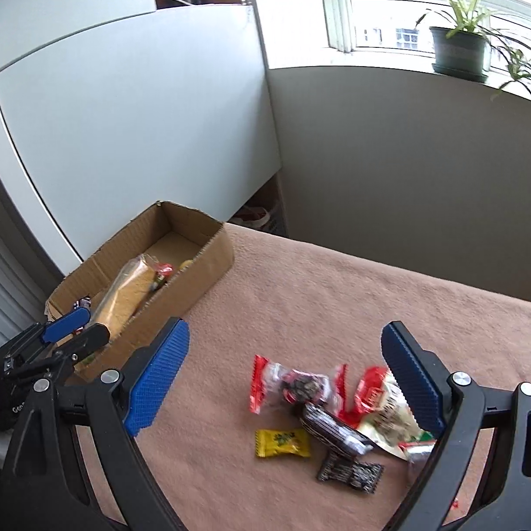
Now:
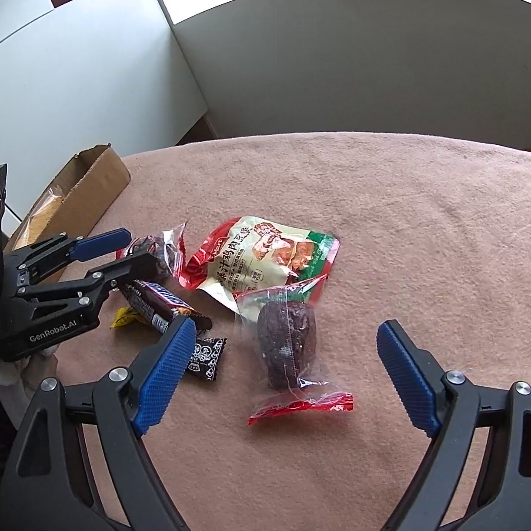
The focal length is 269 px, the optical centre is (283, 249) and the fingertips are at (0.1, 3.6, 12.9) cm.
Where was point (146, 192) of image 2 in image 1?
[264, 294]
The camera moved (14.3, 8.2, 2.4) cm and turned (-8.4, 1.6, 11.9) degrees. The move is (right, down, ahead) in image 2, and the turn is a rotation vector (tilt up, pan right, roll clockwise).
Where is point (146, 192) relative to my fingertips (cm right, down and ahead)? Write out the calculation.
Same point in image 1: (264, 294)
Lens distortion: too large to triangulate
Depth: about 29.4 cm
Right of the camera: about -16.8 cm
Down from the camera: about -7.0 cm
Offset = (right, down, depth) - fingertips = (-16.8, -7.0, 29.4) - (0.1, 3.6, 12.9) = (-16.9, -10.6, 16.5) cm
Would the fingertips close on that exact spot? no
